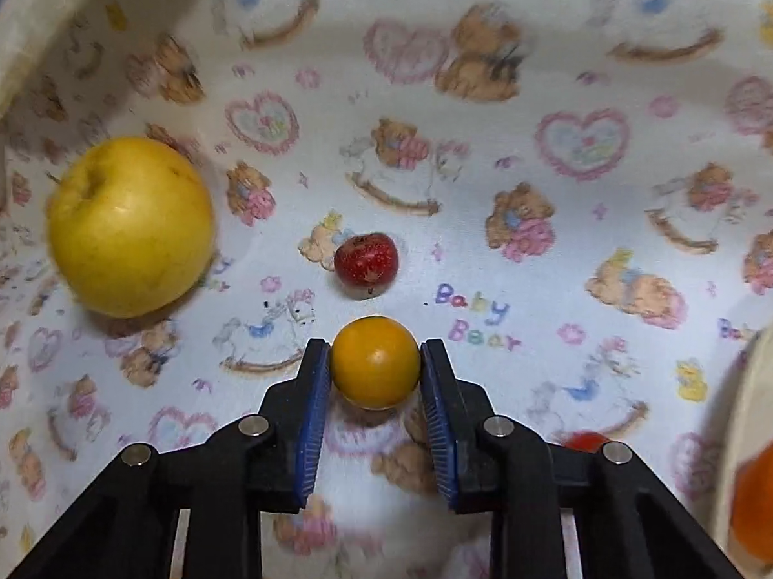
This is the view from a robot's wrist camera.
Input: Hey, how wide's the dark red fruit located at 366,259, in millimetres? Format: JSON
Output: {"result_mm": 25}
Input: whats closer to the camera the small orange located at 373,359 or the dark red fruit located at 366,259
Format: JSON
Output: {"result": "small orange"}
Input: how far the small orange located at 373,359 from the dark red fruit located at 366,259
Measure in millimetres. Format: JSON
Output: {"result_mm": 45}
